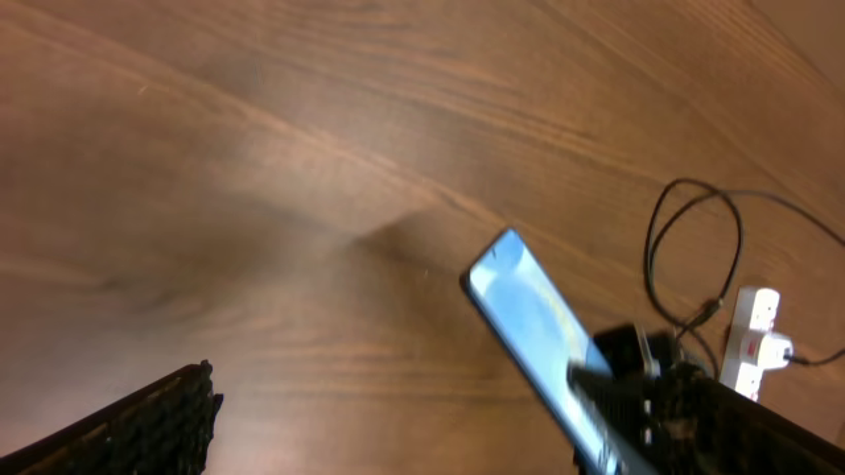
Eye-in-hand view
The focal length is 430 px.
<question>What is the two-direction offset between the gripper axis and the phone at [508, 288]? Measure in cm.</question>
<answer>It's 5.3cm to the right and 7.2cm down.</answer>
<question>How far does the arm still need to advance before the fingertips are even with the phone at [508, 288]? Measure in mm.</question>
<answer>Approximately 153mm.</answer>
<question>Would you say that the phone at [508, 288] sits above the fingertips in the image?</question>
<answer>Yes.</answer>
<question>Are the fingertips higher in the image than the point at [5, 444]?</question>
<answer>Yes.</answer>
